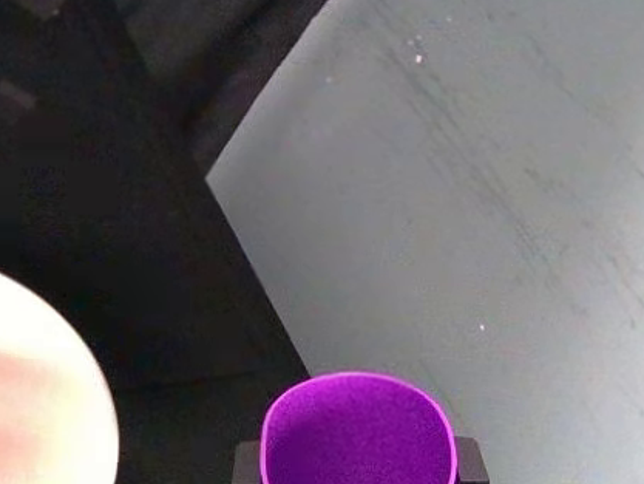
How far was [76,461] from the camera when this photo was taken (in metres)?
0.23

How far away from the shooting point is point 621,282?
62.3cm

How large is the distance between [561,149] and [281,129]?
409 millimetres

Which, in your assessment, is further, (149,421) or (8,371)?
(149,421)

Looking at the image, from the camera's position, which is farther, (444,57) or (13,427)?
(444,57)

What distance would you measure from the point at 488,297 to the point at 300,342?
28.4cm

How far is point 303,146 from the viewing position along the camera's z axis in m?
0.88

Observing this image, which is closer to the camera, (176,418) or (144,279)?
(176,418)

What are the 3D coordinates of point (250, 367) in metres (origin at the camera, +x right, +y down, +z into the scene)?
(-0.051, 0.090, 0.436)

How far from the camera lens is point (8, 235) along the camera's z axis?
373mm

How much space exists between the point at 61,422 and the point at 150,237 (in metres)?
0.23

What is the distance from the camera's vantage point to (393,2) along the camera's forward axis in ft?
2.67

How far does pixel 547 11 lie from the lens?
0.69 m

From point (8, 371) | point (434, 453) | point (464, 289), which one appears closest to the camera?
point (434, 453)

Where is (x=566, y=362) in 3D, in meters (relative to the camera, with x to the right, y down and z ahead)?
(0.259, 0.128, 0.647)

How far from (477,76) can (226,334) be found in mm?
472

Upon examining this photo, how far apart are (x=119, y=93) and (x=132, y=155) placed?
0.299 ft

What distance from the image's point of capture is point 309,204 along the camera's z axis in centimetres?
87.0

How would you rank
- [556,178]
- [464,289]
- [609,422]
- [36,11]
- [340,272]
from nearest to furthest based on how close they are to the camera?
1. [36,11]
2. [609,422]
3. [556,178]
4. [464,289]
5. [340,272]

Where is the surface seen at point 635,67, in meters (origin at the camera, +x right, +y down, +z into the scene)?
(0.327, -0.182, 0.634)

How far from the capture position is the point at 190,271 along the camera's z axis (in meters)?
0.47

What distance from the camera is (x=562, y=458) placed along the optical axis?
0.64m

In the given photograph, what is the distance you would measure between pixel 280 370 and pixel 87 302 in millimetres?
149
